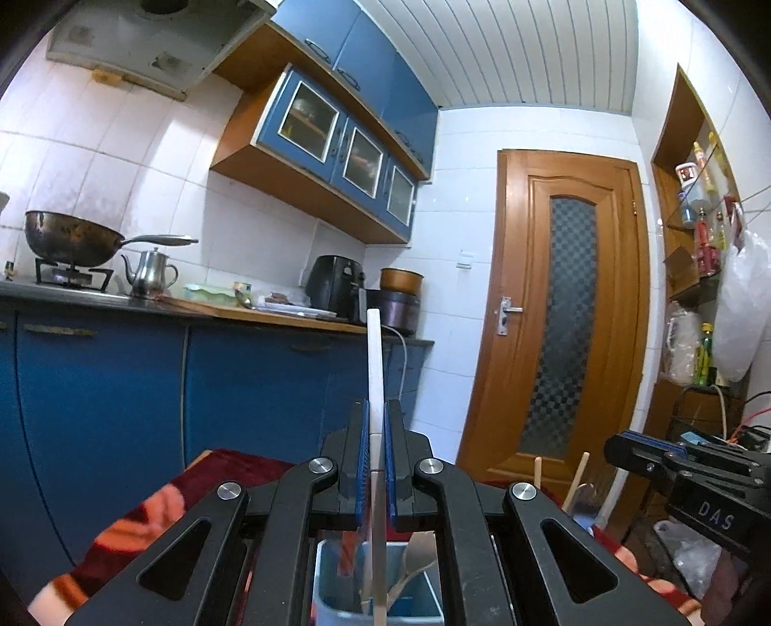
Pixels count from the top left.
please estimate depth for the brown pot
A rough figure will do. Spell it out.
one hundred forty-five centimetres

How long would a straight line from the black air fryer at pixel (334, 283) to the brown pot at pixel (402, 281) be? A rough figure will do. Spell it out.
forty centimetres

